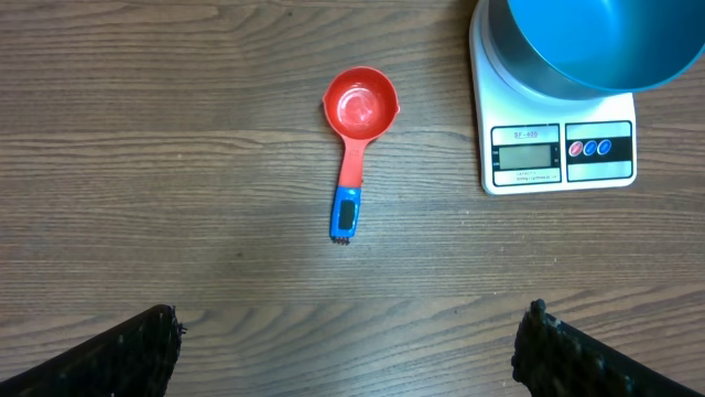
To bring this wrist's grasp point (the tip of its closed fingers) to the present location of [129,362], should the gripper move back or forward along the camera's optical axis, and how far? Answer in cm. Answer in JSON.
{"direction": "back", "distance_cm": 1.9}

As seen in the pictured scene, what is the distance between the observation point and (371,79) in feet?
1.043

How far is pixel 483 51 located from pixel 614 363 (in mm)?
322

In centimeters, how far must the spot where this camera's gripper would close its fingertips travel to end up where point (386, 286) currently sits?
24.0

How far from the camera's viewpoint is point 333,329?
0.322 metres

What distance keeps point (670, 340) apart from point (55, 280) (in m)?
0.573

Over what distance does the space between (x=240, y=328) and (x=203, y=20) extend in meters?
0.288

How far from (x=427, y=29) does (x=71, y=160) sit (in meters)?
0.355

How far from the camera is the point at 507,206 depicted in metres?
0.345

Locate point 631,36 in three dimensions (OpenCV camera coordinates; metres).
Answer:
(0.247, -0.144, 0.314)

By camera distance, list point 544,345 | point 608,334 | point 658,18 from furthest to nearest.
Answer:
1. point 608,334
2. point 658,18
3. point 544,345

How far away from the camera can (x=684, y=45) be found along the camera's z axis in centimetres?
27.2

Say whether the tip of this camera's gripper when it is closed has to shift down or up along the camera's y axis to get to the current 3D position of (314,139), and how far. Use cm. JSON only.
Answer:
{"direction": "up", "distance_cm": 9.0}

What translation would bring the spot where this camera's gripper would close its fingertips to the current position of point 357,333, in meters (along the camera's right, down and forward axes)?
(0.004, 0.088, 0.228)

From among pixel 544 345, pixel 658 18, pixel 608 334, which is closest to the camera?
pixel 544 345

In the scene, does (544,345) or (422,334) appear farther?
(422,334)

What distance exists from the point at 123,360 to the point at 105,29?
0.368 m

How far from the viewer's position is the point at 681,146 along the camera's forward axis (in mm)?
365

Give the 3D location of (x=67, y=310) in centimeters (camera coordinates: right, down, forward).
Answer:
(-24.7, 9.6, 30.5)

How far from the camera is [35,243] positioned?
30.8cm

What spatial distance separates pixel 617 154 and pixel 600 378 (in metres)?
0.349

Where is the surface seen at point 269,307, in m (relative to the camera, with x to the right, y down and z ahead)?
(-0.075, 0.096, 0.319)

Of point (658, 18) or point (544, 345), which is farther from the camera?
point (658, 18)

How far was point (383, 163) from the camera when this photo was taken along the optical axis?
1.111 ft

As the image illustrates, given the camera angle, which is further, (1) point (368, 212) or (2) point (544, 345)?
(1) point (368, 212)

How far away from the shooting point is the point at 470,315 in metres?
0.333

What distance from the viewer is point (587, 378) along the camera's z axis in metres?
0.071
